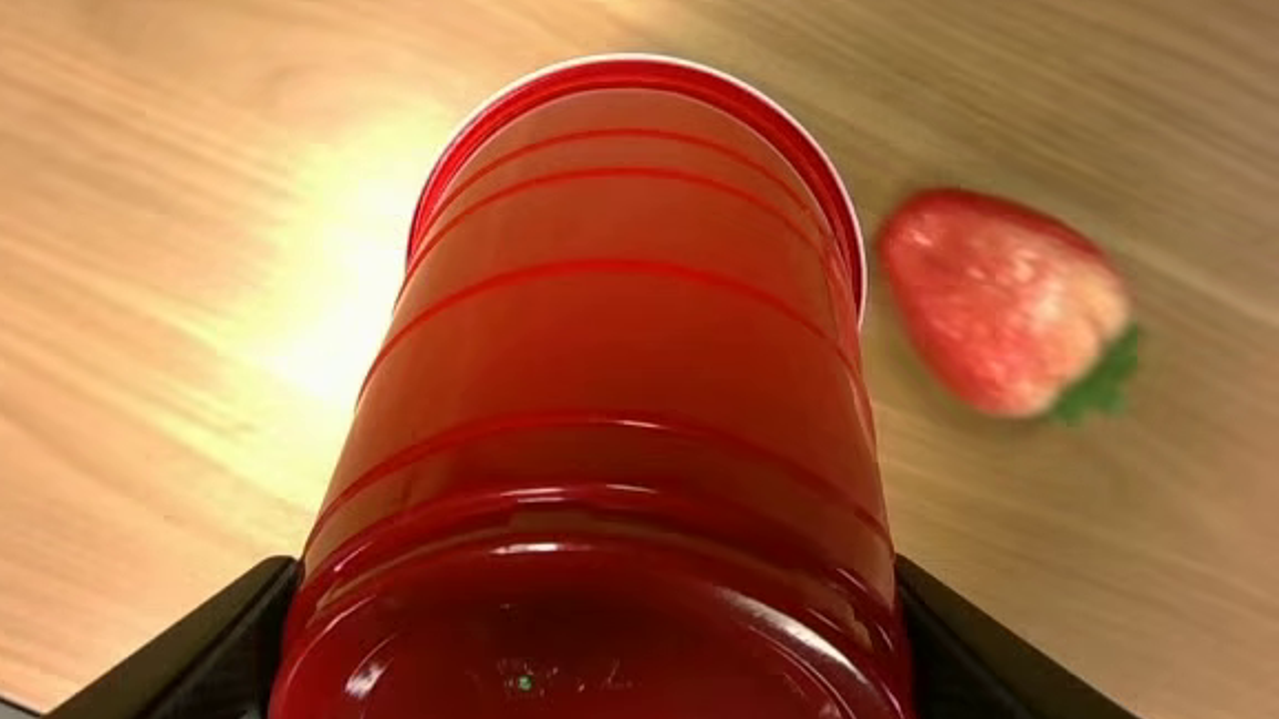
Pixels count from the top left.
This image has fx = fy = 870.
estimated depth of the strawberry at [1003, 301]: 24.4 cm
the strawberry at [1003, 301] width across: 6.0 cm
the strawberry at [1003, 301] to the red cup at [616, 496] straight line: 21.0 cm
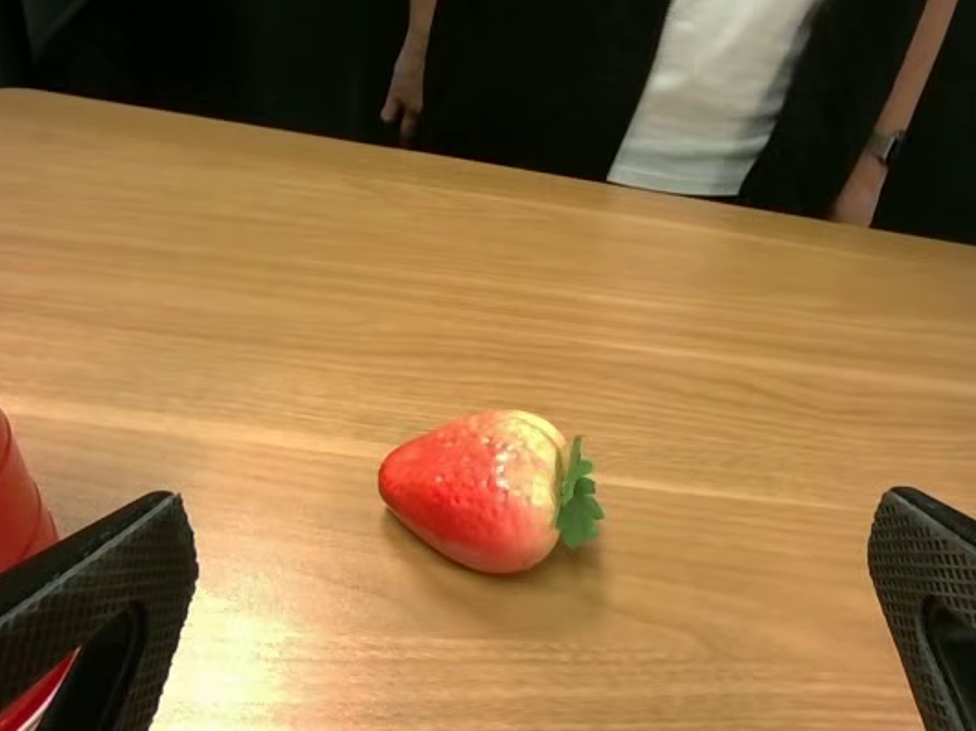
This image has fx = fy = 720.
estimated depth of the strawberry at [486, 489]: 24.7 cm
